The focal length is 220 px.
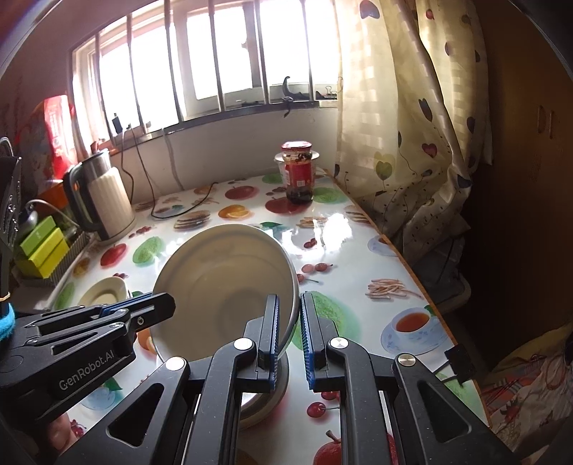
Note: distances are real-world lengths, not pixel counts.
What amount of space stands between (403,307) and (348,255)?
0.417 ft

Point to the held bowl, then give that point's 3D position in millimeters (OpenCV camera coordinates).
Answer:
[222,286], at (-49, 33, 161)

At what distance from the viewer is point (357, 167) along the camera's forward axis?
0.572 m

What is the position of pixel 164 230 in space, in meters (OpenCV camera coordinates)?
(-0.293, -0.029, 0.473)

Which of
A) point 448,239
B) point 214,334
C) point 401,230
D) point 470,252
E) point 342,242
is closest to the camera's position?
point 214,334

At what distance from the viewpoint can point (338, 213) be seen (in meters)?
0.453

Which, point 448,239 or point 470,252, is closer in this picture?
point 448,239

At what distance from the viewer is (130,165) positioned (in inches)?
23.22

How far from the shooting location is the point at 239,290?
0.517 ft

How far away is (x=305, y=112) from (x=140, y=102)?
0.552 meters

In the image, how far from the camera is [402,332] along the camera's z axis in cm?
23.0

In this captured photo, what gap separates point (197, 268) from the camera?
161mm

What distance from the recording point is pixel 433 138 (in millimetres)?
468

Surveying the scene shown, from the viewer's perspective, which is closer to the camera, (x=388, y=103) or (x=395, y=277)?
(x=395, y=277)

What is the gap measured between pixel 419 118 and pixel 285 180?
0.427 metres

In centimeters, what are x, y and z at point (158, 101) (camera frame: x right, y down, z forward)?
(-41.8, -46.1, 51.8)

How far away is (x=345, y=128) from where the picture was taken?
21.49 inches

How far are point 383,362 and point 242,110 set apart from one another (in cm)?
69.7
